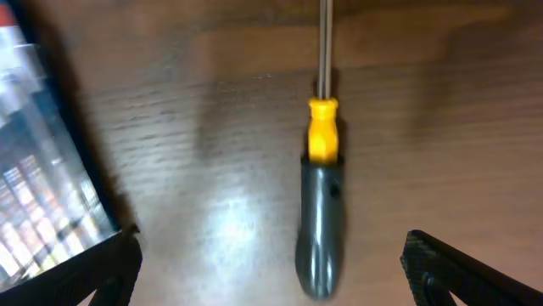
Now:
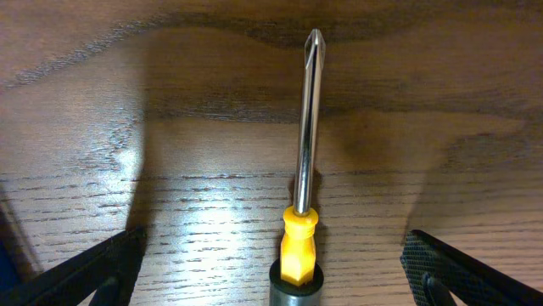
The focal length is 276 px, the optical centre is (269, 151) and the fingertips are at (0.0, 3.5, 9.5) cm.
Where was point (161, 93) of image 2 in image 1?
[207, 9]
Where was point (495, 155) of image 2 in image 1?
[489, 41]
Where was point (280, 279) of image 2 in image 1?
[309, 160]
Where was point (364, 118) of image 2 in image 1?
[372, 17]
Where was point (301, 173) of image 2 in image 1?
[321, 63]
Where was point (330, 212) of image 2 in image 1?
[348, 107]
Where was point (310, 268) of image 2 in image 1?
[333, 147]
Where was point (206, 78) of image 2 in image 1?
out of view
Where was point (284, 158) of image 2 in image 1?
[308, 58]
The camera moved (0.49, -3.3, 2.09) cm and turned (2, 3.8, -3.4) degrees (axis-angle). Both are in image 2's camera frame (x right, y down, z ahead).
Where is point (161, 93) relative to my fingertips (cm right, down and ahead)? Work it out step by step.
Match in image 1: (207, 9)
Lens distortion: small
Corrected for the turn = (207, 9) rotated by (-2, -3.8, 3.4) degrees = (197, 15)
Disparity in y = 15 - 93 = -78 px
Pixels from centre = 15 - 151 = -136 px
Depth = (focal length * move down - pixels from centre * move ahead) / disparity = (276 * (-3.3) - (-136) * 2.09) / (-78) = (-910.8 - (-284.24)) / (-78) = -626.56 / (-78) = 8.0 cm
Right of the camera = (x - centre x) * depth / focal length = (161 - 269) * 8.0 / 276 = -3.1 cm
Down from the camera = (y - centre y) * depth / focal length = (93 - 151) * 8.0 / 276 = -1.7 cm
Offset = (right, down, depth) - fingertips = (-3.1, -1.7, 8.0) - (0.0, 3.5, 9.5) = (-3.1, -5.2, -1.5) cm
If I closed now, would that point be between the fingertips? no
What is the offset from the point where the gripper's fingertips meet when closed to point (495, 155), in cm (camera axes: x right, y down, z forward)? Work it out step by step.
Match in image 1: (489, 41)
Lens distortion: small
Corrected for the turn = (489, 41) rotated by (-2, -3.8, 3.4) degrees = (464, 69)
Disparity in y = 69 - 155 = -86 px
Pixels from centre = 69 - 151 = -82 px
Depth = (focal length * move down - pixels from centre * move ahead) / disparity = (276 * (-3.3) - (-82) * 2.09) / (-86) = (-910.8 - (-171.38)) / (-86) = -739.42 / (-86) = 8.6 cm
Right of the camera: about 7.2 cm
Down from the camera: about 0.1 cm
Offset = (right, down, depth) - fingertips = (7.2, 0.1, 8.6) - (0.0, 3.5, 9.5) = (7.2, -3.4, -0.9) cm
If I closed now, would that point be between the fingertips? no
